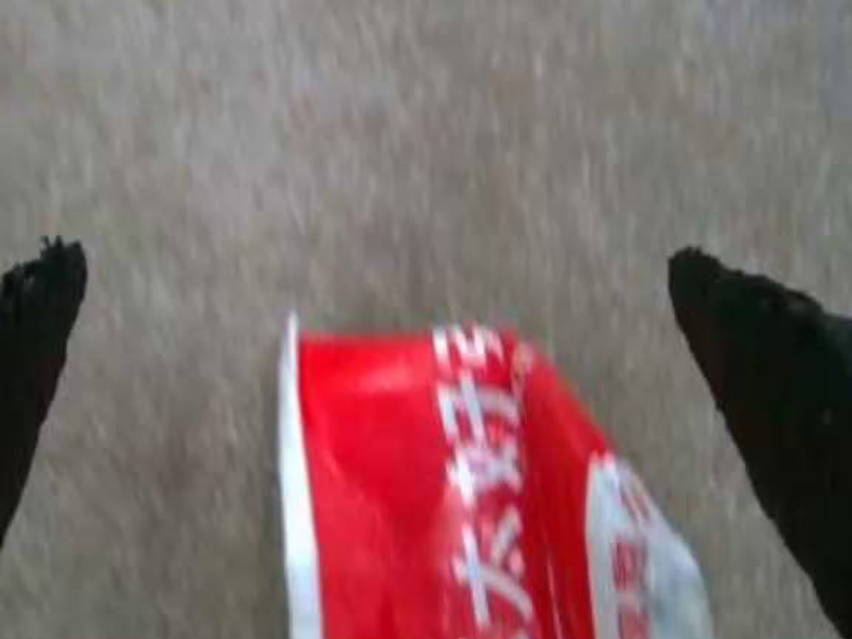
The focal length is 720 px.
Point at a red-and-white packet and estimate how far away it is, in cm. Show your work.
Position in the image: (490, 576)
Opposite edges: (285, 529), (668, 525)
Apparent size = √((668 − 285)² + (529 − 525)²) = 383 px
Physical size ≈ 8.0 cm
Distance from the camera = focal length × physical size ÷ apparent size = 720 × 8.0 ÷ 383 = 15.0 cm
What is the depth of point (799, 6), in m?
0.27
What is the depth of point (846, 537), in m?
0.09
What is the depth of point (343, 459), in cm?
17.0
